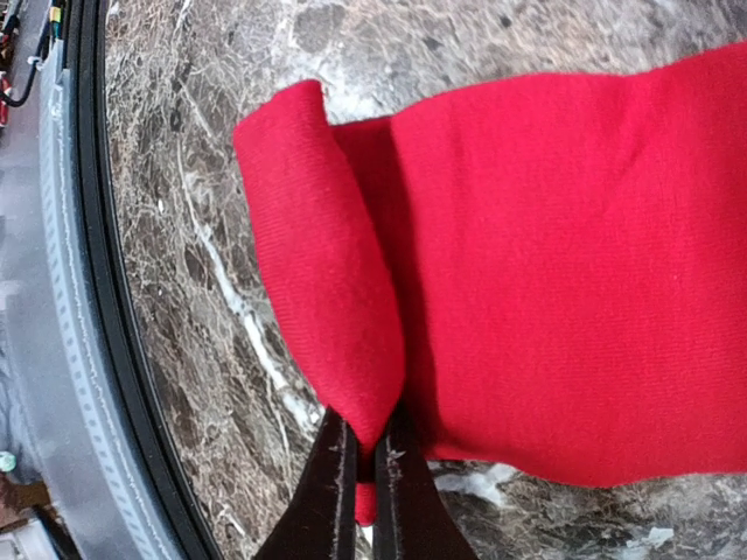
### From the camera, how far is the red sock located at 532,236? I need it in cm. No need to be exact.
6 cm

### L/R offset to the red sock located at 532,236 from the tips? I need it in cm. No need to be exact.
3 cm to the right

